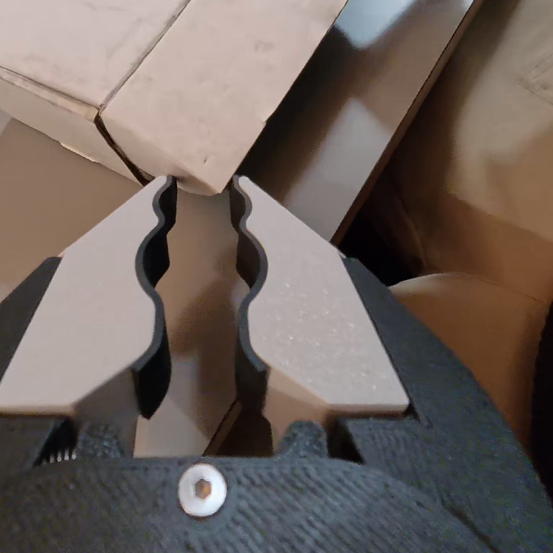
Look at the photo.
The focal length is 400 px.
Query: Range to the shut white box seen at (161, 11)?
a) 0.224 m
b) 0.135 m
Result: b) 0.135 m
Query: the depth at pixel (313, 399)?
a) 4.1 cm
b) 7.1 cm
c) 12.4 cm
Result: b) 7.1 cm
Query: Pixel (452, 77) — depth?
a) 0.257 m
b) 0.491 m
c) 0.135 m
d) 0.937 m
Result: a) 0.257 m
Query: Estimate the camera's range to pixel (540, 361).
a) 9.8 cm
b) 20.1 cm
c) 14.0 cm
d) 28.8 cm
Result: b) 20.1 cm
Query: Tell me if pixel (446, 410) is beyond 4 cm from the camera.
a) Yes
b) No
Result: a) Yes
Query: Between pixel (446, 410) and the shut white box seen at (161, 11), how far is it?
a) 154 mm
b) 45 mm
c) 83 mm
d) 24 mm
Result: a) 154 mm
